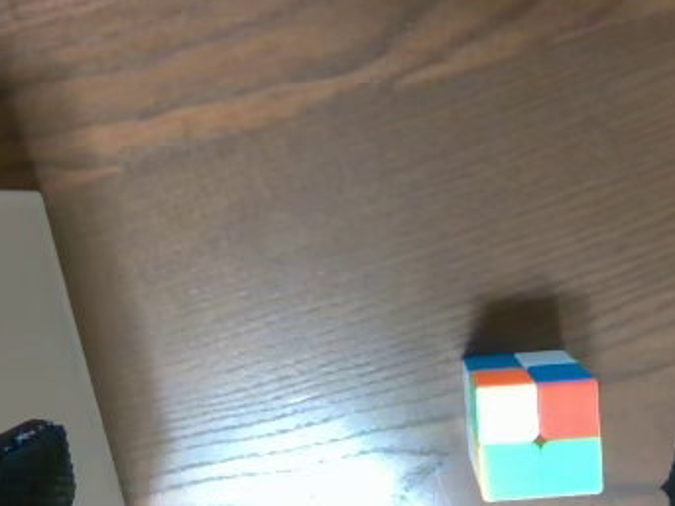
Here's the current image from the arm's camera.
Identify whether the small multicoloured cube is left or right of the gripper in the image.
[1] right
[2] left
1
